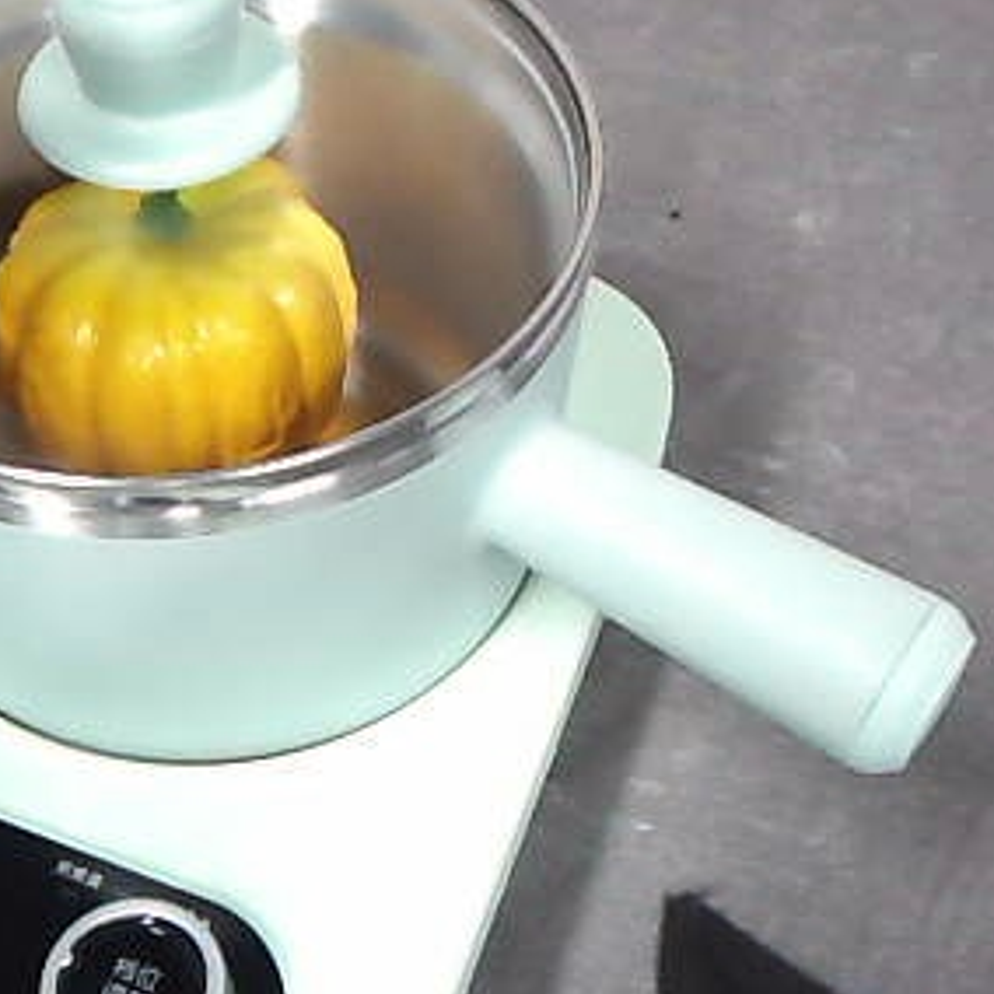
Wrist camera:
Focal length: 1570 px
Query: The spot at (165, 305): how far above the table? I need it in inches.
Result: Approximately 4 inches
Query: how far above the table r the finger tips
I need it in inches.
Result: Approximately 9 inches
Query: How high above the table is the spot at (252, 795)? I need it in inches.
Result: Approximately 2 inches
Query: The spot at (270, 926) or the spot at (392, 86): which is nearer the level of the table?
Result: The spot at (270, 926)
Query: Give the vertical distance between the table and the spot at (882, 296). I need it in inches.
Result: Approximately 0 inches
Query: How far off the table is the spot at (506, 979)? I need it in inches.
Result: Approximately 0 inches
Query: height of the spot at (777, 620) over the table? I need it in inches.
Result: Approximately 5 inches
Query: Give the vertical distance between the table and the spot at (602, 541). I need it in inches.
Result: Approximately 5 inches
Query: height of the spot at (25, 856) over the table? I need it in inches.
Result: Approximately 2 inches
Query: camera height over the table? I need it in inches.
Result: Approximately 13 inches
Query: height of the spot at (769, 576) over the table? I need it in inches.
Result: Approximately 5 inches
